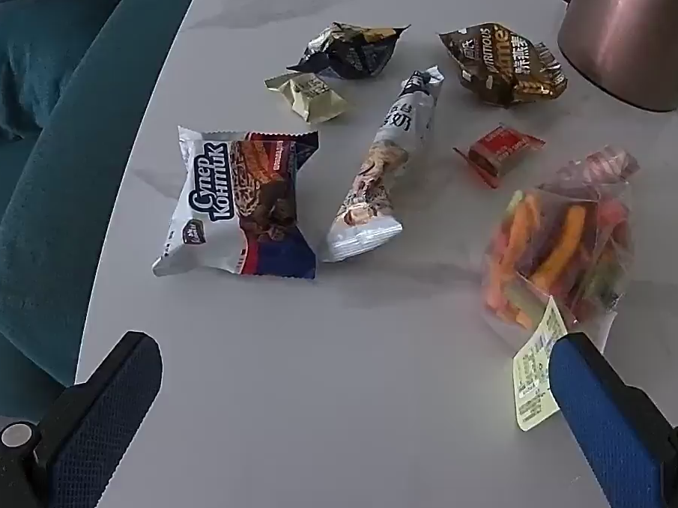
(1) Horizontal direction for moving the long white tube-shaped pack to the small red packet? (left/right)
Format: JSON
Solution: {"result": "right"}
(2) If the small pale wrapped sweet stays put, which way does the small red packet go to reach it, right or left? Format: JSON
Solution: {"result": "left"}
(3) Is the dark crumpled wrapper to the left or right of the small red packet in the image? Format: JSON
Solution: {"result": "left"}
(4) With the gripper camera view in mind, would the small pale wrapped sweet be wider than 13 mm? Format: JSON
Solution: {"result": true}
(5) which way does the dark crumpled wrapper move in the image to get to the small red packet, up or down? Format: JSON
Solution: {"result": "down"}
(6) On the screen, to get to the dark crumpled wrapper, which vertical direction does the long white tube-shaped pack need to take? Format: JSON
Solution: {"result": "up"}
